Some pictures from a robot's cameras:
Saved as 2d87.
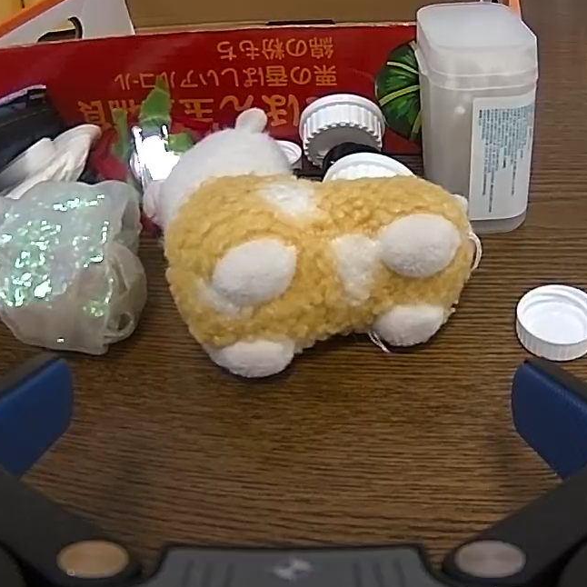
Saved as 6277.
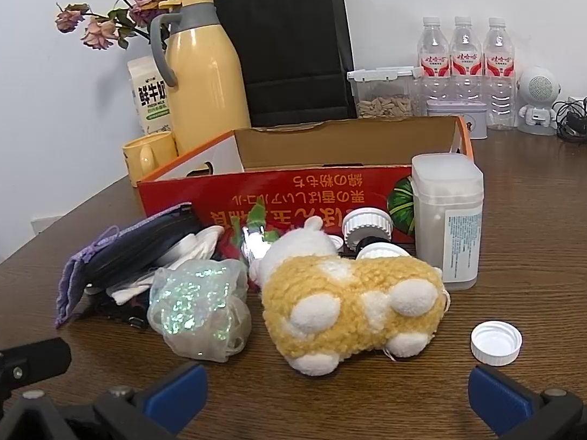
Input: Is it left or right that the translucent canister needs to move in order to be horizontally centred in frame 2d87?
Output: left
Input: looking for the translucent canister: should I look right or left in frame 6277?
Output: right
